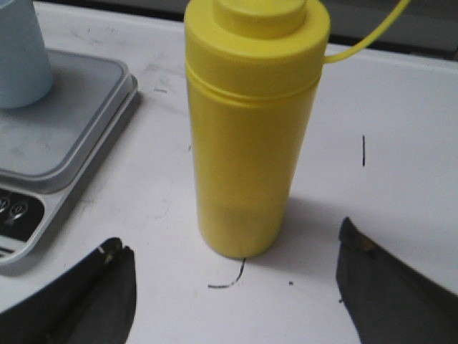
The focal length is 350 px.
Should the hand be moved left or right to match up with the scale located at x=54, y=137?
left

How far is the bottle located at x=255, y=51 from the fingertips, broken down into sideways, up-down and forward-back?
right by 0.7 centimetres; up by 6.3 centimetres; forward by 4.1 centimetres

Would moving the gripper 11 centimetres in its pointing direction leave it still before the scale located at x=54, y=137?
yep

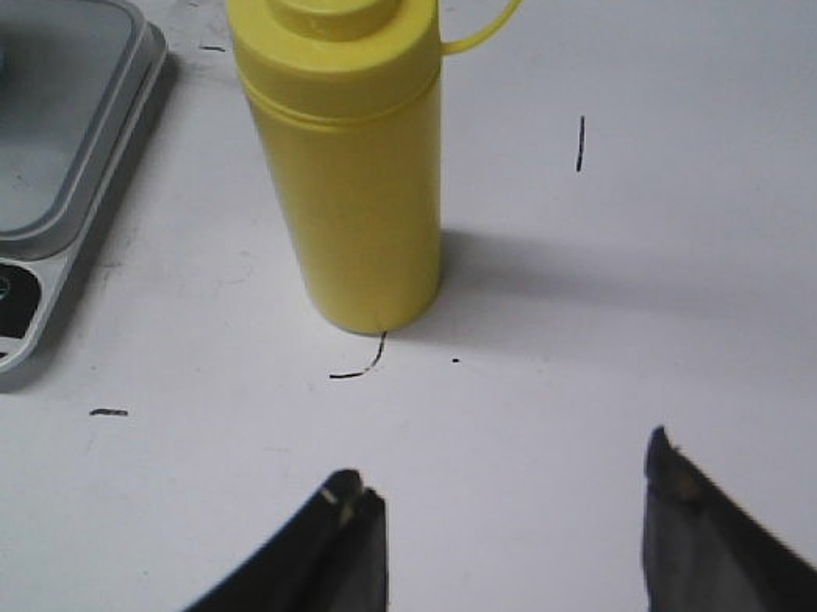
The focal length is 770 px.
Should the hand be moved left or right to match up with the bottle located at x=338, y=47?
left

How far is the scale located at x=82, y=55 from the fingertips, broken down into sideways, up-down and forward-back?
left by 20.2 centimetres; up by 5.5 centimetres; forward by 28.9 centimetres

Would moving the gripper 5.5 centimetres in its pointing direction leave it still before the bottle located at x=338, y=47?
yep

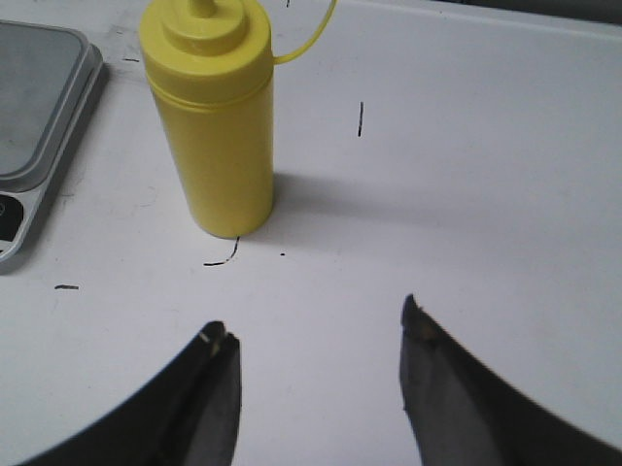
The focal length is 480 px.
Should the hand be moved left or right to match up with the bottle located at x=210, y=62?
left

How far is the scale located at x=51, y=68 from the fingertips, broken down into sideways, up-down and forward-back?
left by 20.0 centimetres; up by 5.1 centimetres; forward by 28.5 centimetres

Would moving the gripper 7 centimetres in its pointing direction leave it still before the bottle located at x=210, y=62?
yep

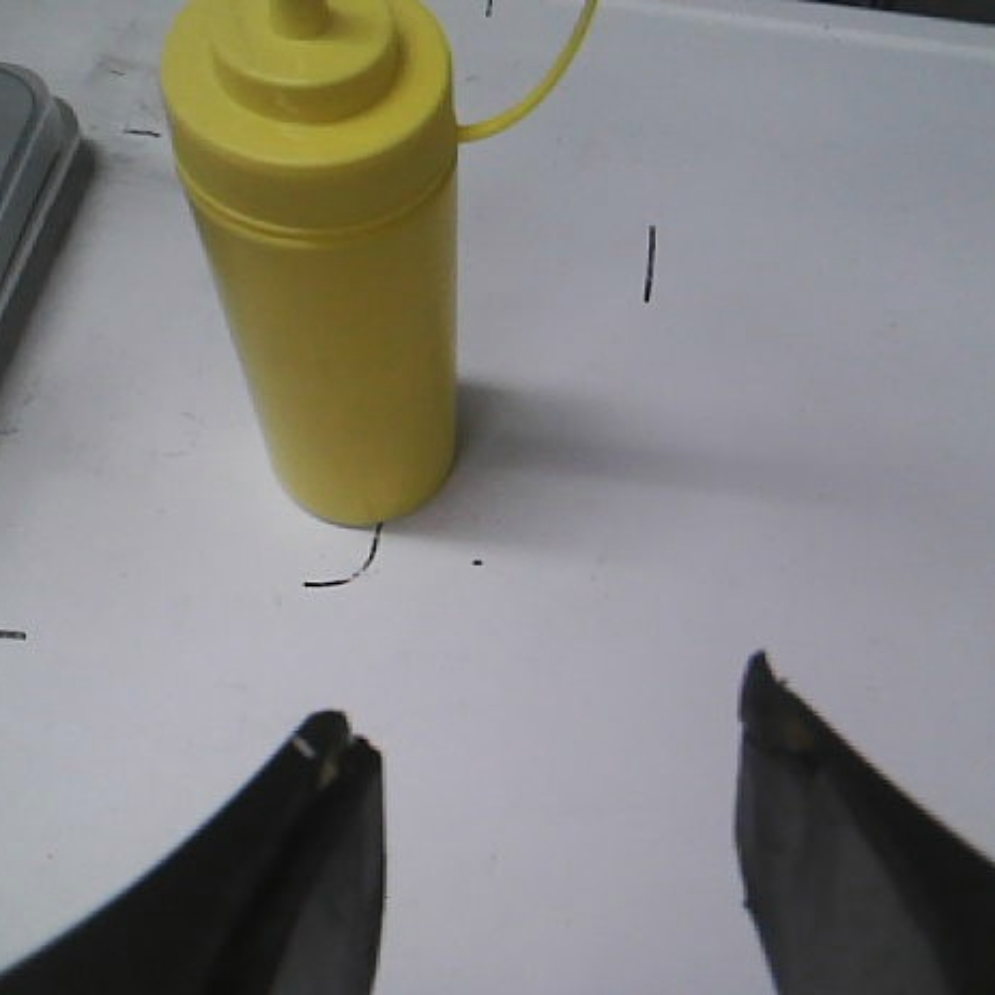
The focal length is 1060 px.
Should the hand be moved left or right to match up with the bottle located at x=316, y=134?
left

Would moving the gripper 8 centimetres in its pointing direction leave it still before the bottle located at x=316, y=134?
yep

